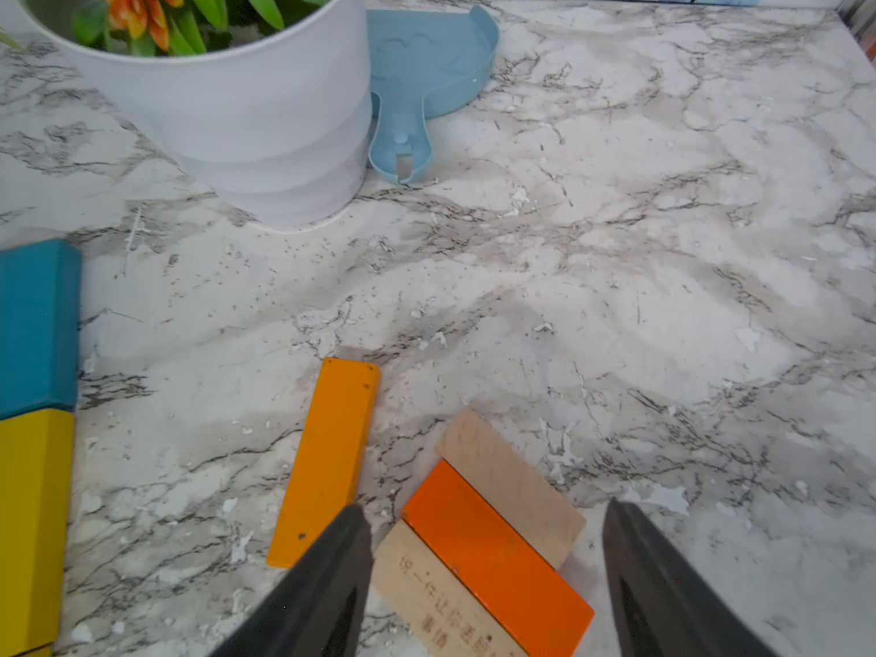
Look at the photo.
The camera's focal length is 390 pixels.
alignment move for the orange block at 542,612? [cm]
2.7 cm right, then 9.8 cm down
The yellow block at 339,418: nearer than 20 cm to the end effector's fingertips?
Yes
In which lateral direction, left or right, does the teal block at 28,382 sit relative to the gripper?
Left
Looking down the gripper's axis, how far ahead of the tips is the orange block at 542,612? [cm]
3.3 cm
